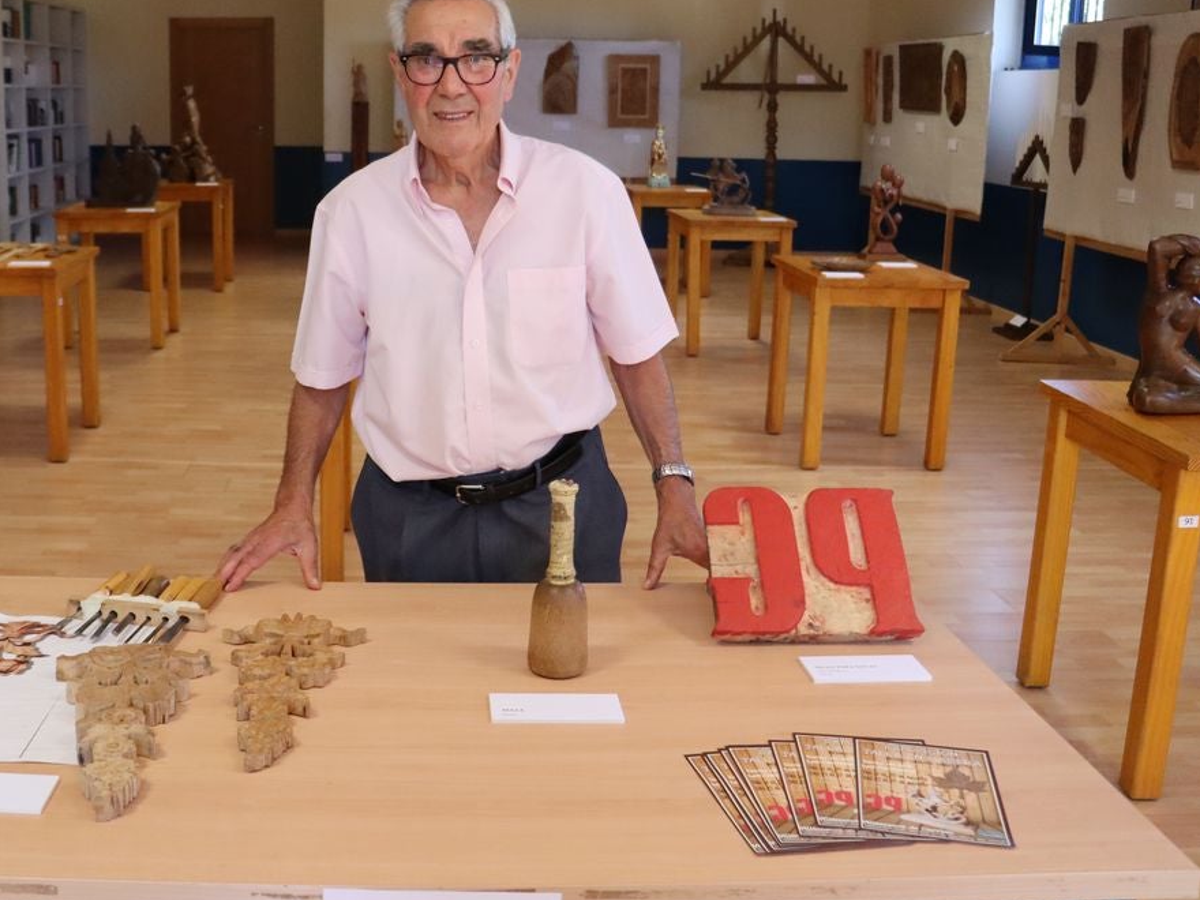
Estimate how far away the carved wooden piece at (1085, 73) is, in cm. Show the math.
Edges: (1086, 41), (1082, 105)
Actual size ~ 37.5 cm
Size in pixels = sqrt((1086 - 1082)**2 + (105 - 41)**2) = 64 px
Focal length ~ 1340 px
Depth = focal length * actual size / size in pixels = 1340 * 37.5 / 64 = 785.2 cm
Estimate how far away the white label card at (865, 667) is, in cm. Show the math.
Edges: (804, 670), (926, 668)
Actual size ~ 15.8 cm
Size in pixels = sqrt((926 - 804)**2 + (670 - 668)**2) = 122 px
Depth = focal length * actual size / size in pixels = 1340 * 15.8 / 122 = 173.5 cm
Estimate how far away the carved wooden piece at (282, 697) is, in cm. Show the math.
Edges: (267, 618), (267, 769)
Actual size ~ 19.0 cm
Size in pixels = 769 - 618 = 151 px
Depth = focal length * actual size / size in pixels = 1340 * 19.0 / 151 = 168.6 cm
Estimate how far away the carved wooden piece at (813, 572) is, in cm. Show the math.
Edges: (707, 581), (910, 579)
Actual size ~ 27.9 cm
Size in pixels = sqrt((910 - 707)**2 + (581 - 579)**2) = 203 px
Depth = focal length * actual size / size in pixels = 1340 * 27.9 / 203 = 184.2 cm
